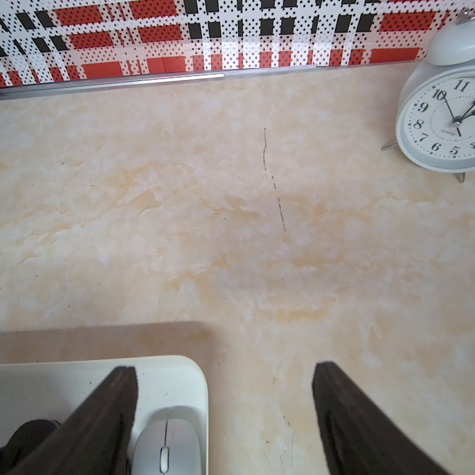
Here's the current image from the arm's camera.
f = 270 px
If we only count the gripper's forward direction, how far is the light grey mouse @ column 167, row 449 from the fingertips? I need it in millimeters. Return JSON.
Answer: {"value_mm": 56}
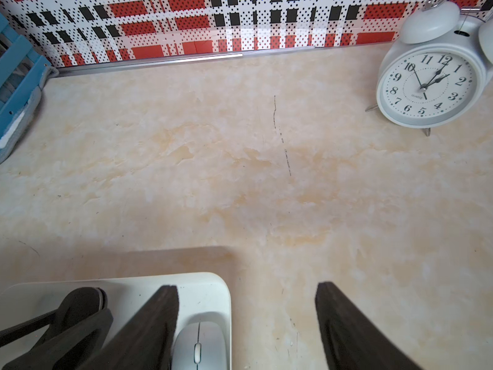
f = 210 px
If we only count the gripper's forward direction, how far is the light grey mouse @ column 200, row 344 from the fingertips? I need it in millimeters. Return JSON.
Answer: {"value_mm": 58}
